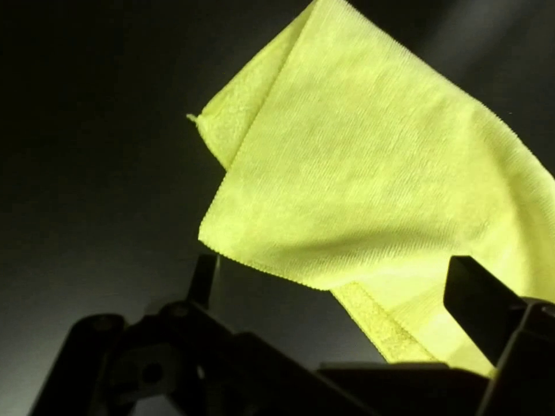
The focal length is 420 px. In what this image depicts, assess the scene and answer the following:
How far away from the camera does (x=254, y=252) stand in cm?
27.9

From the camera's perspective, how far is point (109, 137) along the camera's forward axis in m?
0.274

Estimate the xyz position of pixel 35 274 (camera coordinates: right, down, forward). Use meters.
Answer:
(-0.161, 0.044, 0.273)

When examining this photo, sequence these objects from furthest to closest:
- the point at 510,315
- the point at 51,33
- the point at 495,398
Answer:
1. the point at 51,33
2. the point at 510,315
3. the point at 495,398

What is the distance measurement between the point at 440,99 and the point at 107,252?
9.43 inches

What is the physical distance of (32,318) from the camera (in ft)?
0.898

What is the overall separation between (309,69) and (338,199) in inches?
3.37

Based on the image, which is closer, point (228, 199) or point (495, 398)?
point (495, 398)

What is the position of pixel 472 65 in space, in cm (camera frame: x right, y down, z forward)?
(13.3, -9.8, 29.9)

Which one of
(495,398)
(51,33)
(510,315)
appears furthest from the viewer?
(51,33)

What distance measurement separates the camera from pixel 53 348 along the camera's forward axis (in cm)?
27.4

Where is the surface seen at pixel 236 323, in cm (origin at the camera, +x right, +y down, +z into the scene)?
(-2.8, 7.8, 28.6)

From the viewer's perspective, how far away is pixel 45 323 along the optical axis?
0.900ft

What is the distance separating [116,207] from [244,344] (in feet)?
0.690

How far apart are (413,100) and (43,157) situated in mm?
244

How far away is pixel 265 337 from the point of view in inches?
11.38

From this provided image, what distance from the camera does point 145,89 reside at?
275 mm

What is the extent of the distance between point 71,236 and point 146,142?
3.14 inches

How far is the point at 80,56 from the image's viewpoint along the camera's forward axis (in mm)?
272

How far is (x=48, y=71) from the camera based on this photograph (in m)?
0.271

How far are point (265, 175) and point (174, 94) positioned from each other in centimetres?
8.1

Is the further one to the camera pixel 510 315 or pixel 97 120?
pixel 97 120

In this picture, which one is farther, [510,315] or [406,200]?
[406,200]
